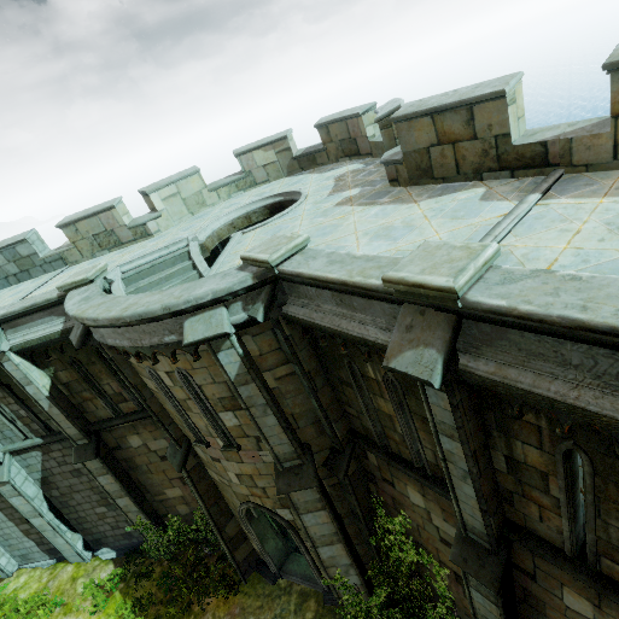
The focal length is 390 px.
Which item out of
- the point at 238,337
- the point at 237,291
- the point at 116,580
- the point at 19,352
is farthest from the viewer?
the point at 116,580

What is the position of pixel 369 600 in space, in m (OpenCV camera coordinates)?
(1.63, 7.66, 10.41)

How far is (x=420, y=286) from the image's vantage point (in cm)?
399

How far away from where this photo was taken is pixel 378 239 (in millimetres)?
6327

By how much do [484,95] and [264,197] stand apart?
26.1ft

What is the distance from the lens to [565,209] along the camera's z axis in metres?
4.86

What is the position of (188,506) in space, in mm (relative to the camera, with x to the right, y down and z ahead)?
(-4398, 7224, 14938)

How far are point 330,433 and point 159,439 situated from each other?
7361 millimetres

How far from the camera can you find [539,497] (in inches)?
204

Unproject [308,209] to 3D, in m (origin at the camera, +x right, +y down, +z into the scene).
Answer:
(-0.01, -2.53, 9.60)

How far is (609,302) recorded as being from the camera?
3.00 m

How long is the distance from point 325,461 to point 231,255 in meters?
5.32

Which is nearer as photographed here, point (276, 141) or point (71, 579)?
point (276, 141)

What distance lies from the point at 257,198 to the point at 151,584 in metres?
14.1

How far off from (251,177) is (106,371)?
27.7 ft

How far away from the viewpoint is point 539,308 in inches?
128

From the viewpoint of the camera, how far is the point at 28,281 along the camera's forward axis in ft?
48.4

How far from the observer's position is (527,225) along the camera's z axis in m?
4.88

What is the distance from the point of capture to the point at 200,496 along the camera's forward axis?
11.6 meters

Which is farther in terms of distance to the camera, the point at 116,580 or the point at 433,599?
the point at 116,580

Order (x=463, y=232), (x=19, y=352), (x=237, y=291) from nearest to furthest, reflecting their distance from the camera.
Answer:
(x=463, y=232), (x=237, y=291), (x=19, y=352)

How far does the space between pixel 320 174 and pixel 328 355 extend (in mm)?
7694

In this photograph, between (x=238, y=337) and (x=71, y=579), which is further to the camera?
(x=71, y=579)
